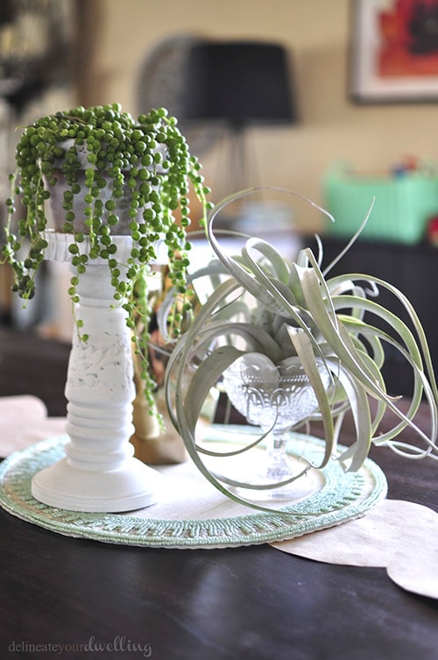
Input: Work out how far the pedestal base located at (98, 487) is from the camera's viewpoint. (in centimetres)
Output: 134 cm
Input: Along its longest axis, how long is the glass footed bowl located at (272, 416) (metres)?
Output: 0.15 m
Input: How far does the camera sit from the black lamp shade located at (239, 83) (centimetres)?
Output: 357 cm
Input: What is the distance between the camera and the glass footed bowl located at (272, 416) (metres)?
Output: 1.37 m
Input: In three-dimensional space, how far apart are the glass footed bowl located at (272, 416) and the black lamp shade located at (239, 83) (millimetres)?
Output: 2333 mm
